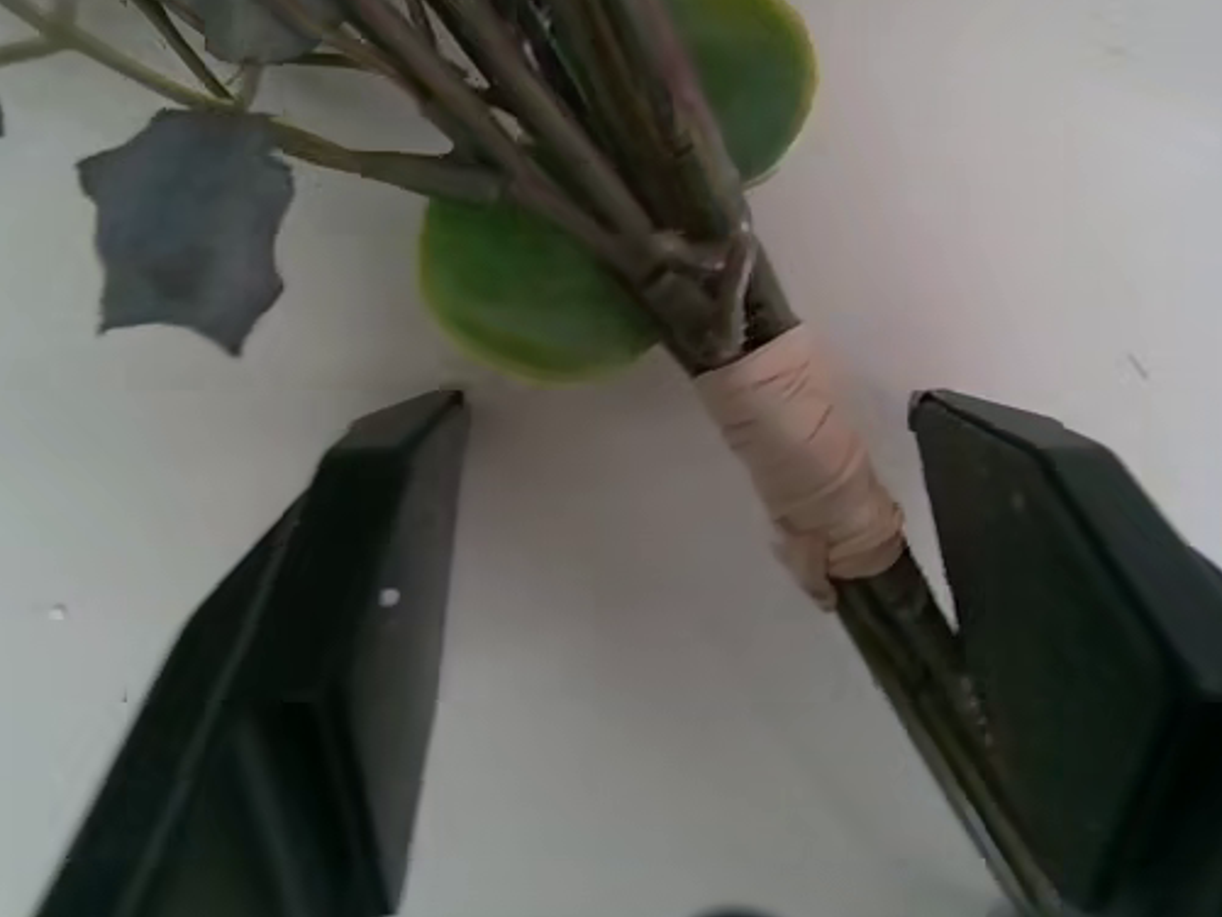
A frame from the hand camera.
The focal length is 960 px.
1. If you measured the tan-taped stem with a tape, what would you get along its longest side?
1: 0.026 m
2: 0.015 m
1
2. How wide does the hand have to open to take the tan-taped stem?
0.012 m
